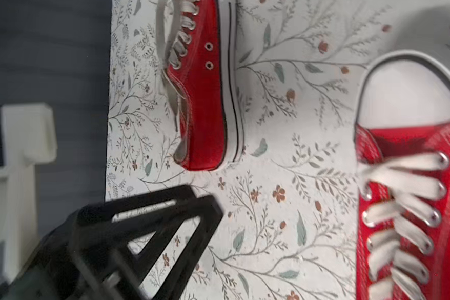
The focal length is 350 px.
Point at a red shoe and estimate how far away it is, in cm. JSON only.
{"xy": [196, 53], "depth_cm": 36.2}
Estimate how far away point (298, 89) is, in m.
0.331
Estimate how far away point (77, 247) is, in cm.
16.1
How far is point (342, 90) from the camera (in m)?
0.297
